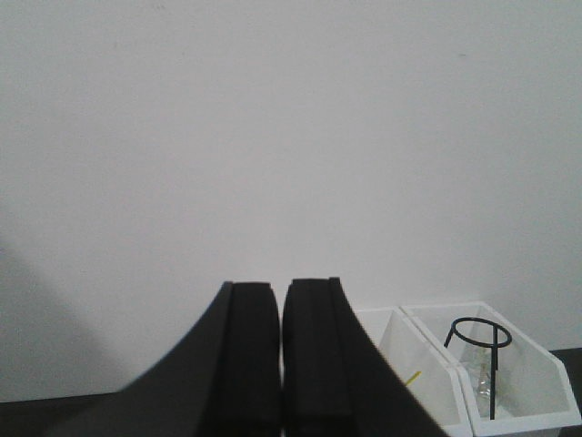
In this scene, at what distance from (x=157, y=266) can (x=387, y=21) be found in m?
0.50

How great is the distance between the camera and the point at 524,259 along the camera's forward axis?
0.79m

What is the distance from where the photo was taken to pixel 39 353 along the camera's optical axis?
675 mm

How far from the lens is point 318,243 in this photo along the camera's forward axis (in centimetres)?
71.3

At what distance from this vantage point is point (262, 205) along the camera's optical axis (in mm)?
684

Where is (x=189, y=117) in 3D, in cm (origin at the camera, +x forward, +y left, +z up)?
(64.0, 12.9, 11.5)

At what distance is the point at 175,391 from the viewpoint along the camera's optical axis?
72mm

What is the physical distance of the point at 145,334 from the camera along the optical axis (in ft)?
2.29

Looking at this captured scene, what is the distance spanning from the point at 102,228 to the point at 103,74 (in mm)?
217

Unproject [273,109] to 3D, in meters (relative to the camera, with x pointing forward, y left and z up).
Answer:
(0.655, 0.010, 0.130)

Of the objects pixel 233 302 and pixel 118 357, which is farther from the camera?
pixel 118 357

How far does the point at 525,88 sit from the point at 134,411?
792 mm

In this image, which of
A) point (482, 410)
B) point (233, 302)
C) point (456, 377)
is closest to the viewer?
point (233, 302)

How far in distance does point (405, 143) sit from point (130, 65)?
420 mm

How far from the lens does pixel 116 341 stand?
27.28 inches

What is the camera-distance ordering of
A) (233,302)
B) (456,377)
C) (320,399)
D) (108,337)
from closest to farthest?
(320,399)
(233,302)
(456,377)
(108,337)

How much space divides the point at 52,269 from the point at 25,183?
0.13 m

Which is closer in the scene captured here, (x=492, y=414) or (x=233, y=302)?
(x=233, y=302)

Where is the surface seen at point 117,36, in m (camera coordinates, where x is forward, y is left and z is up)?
(0.606, 0.219, 0.217)

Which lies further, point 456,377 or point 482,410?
point 482,410

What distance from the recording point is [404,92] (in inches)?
26.81

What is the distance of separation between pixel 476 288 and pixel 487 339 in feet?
0.40

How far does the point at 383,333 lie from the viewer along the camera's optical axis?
0.75m
